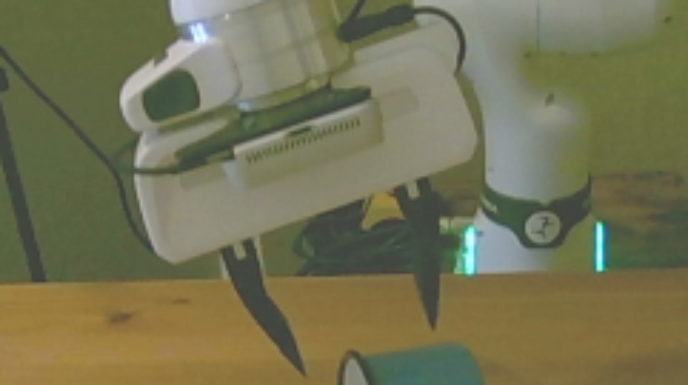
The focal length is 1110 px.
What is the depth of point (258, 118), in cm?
61.2
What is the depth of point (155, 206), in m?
0.627
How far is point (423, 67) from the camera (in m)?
0.624
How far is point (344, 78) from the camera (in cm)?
61.9
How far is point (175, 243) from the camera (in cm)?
64.0
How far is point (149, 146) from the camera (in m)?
0.609
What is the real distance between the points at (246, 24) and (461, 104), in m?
0.134
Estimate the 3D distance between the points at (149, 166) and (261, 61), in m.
0.088
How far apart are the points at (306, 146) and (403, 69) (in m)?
0.069
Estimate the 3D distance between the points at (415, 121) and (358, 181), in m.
0.047
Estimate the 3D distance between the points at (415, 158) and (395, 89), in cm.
4.1
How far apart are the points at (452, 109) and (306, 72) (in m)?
0.093
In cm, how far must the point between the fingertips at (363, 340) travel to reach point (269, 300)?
7.0
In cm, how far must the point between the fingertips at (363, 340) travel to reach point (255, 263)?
9.0
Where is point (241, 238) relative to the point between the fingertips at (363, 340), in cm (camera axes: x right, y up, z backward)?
-7.2, 6.0, 5.2
